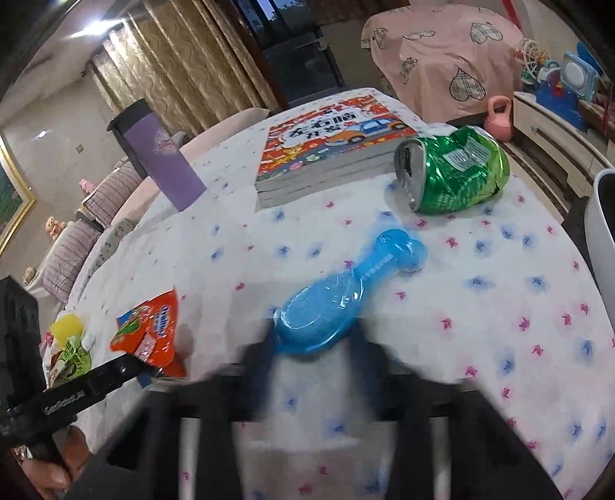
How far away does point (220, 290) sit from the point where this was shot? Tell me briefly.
The range from the camera to point (220, 290) is 18.2 cm.
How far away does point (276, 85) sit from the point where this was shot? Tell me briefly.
The range from the camera to point (276, 85) is 169.6 cm.
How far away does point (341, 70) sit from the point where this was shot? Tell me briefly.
The range from the camera to point (341, 70) is 240.7 cm.
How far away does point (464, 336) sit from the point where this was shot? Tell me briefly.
The range from the camera to point (464, 336) is 9.7 cm.
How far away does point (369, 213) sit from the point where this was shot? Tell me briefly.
The range from the camera to point (369, 213) is 17.2 cm.
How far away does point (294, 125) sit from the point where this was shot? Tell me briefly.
The range from the camera to point (294, 125) is 28.1 cm.
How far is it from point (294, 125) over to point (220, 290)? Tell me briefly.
A string stretched from point (294, 125) to point (220, 290) would measure 23.6 cm.
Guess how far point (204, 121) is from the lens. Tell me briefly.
The z-distance from the camera to point (204, 121) is 179.4 cm.
